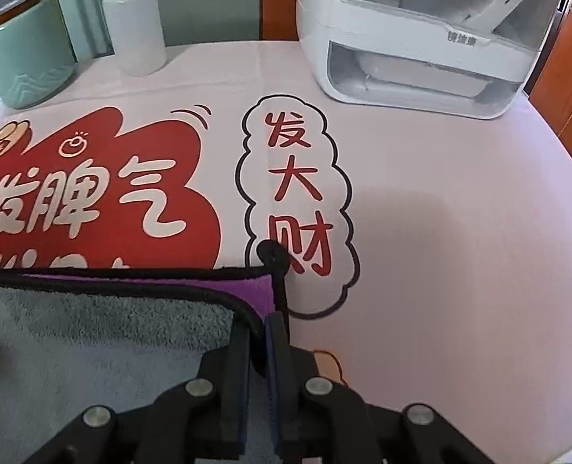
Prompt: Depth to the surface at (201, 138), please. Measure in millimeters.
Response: 277 millimeters, roughly.

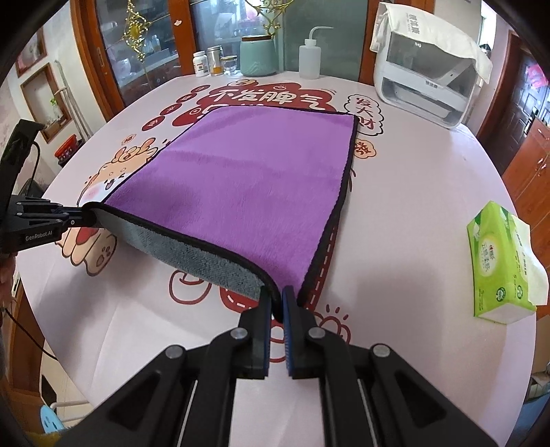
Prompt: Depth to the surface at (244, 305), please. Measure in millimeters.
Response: 175 millimeters, roughly.

